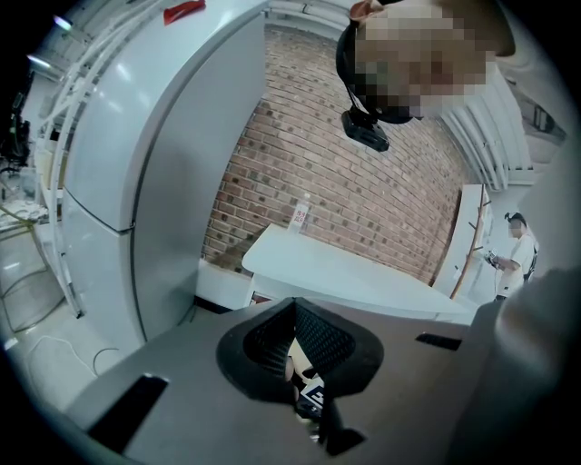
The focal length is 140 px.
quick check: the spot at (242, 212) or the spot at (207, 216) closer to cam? spot at (207, 216)
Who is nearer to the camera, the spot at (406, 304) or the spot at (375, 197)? spot at (406, 304)
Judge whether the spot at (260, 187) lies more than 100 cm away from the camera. No.
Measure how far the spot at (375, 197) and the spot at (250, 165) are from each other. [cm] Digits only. 82.6
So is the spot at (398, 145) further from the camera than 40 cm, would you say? Yes.
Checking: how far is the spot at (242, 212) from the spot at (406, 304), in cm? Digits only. 83.9
